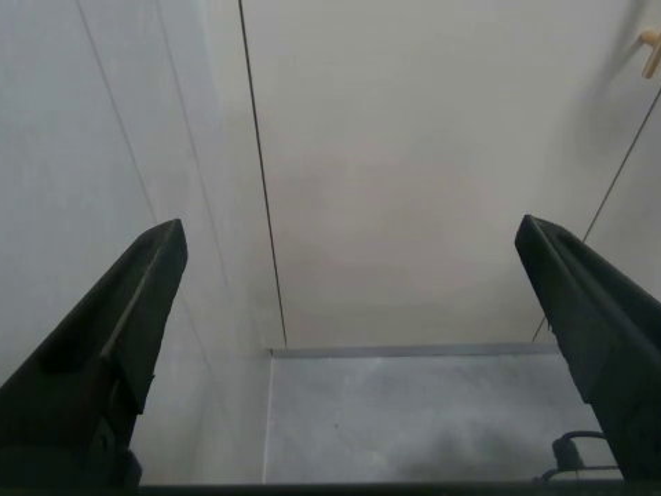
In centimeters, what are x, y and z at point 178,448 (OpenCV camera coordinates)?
(-11.1, 14.7, 32.1)

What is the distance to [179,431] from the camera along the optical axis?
326 mm

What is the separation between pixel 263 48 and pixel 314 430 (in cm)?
57.4

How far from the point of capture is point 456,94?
1.673ft

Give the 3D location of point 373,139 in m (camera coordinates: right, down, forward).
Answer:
(0.053, -0.131, 0.547)

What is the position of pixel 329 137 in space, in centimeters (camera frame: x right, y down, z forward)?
(-0.1, -13.4, 54.3)

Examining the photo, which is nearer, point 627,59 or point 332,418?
point 627,59

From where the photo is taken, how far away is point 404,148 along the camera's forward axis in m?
0.555

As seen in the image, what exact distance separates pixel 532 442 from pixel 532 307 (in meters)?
0.221

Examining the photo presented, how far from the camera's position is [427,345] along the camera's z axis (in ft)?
2.753

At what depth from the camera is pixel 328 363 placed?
808 millimetres

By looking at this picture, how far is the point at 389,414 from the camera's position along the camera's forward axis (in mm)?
752

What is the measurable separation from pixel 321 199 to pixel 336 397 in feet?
1.194

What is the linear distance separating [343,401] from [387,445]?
0.330 ft

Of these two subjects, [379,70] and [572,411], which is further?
[572,411]

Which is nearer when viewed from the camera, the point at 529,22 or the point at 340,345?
the point at 529,22

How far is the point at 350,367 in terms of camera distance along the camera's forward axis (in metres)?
0.804

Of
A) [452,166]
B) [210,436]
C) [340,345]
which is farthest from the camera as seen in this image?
[340,345]

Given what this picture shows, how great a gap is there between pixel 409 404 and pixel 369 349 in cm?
12.2

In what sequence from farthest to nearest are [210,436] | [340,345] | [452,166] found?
[340,345]
[452,166]
[210,436]

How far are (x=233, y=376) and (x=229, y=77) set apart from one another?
33.7 centimetres

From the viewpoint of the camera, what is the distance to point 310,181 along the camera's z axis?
1.921ft

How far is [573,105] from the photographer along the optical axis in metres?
0.521
